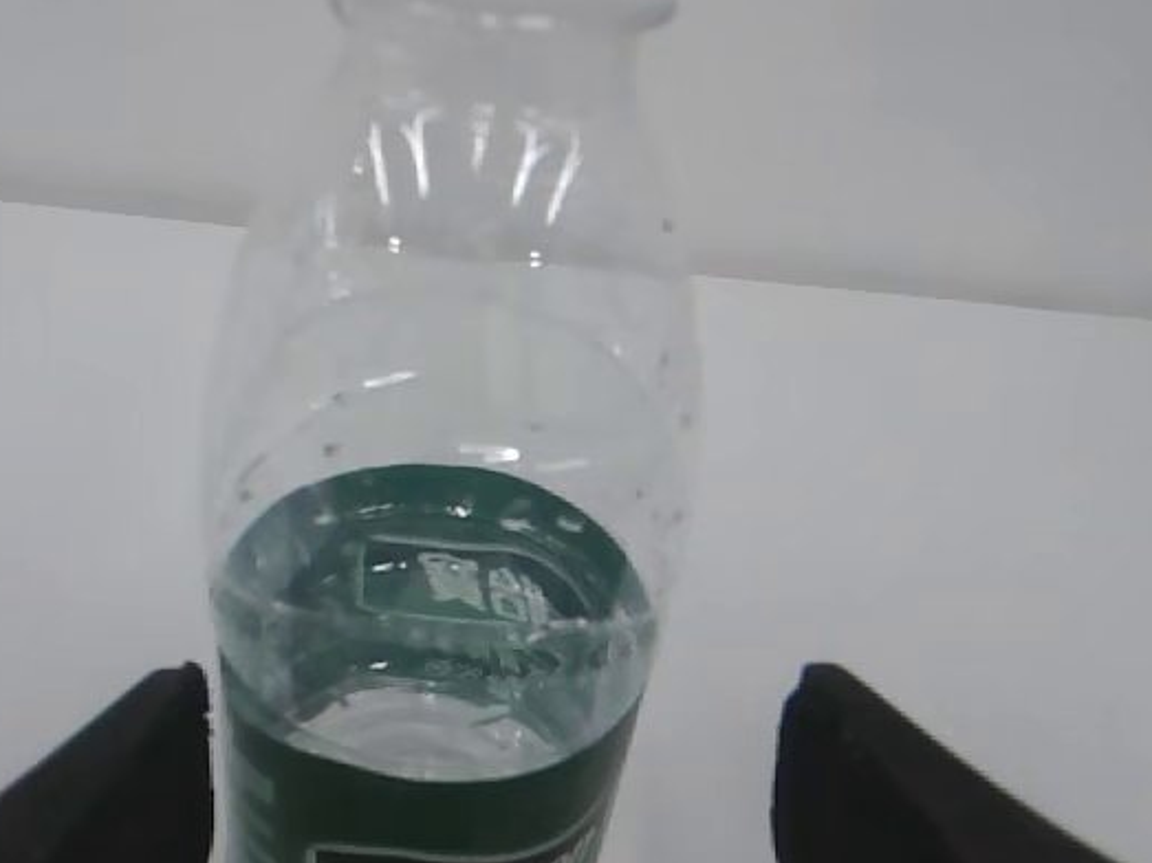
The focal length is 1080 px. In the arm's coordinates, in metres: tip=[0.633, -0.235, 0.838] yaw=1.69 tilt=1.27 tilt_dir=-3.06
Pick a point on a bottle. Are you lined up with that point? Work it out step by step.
Bottle: pixel (454, 397)
Going straight down, the gripper lands at: (481, 751)
Offset right in the picture ≈ 0.004 m
Offset up in the picture ≈ 0.190 m
Picture right, in the arm's axes = (cos(yaw), sin(yaw)) = (cos(1.69), sin(1.69)) = (-0.119, 0.993)
Picture up, in the arm's axes = (-sin(yaw), cos(yaw)) = (-0.993, -0.119)
Move = offset right · picture right + offset up · picture up = 0.004 · (-0.119, 0.993) + 0.190 · (-0.993, -0.119) = (-0.189, -0.019) m
Goal = tip + move = (0.633, -0.235) + (-0.189, -0.019) = (0.444, -0.254) m
Length of the move = √((-0.189)² + (-0.019)²) = 0.190 m
Lined up (within 0.02 m)? 0.190 ≥ 0.02, so no
